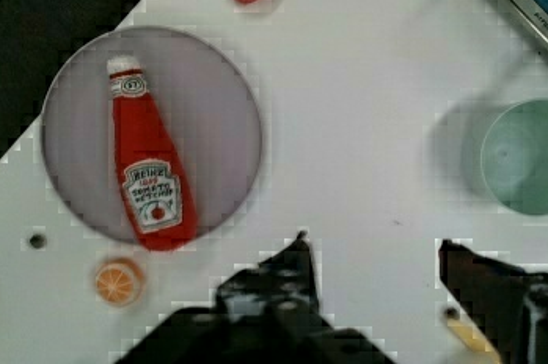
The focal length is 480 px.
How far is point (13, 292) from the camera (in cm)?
56.3
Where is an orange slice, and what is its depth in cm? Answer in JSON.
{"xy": [118, 280], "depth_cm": 55.5}
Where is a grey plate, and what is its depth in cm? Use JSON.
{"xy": [79, 143], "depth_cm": 55.3}
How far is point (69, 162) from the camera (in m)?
0.550
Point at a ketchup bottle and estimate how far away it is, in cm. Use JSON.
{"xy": [148, 171], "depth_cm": 51.1}
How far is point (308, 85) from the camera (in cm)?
57.0
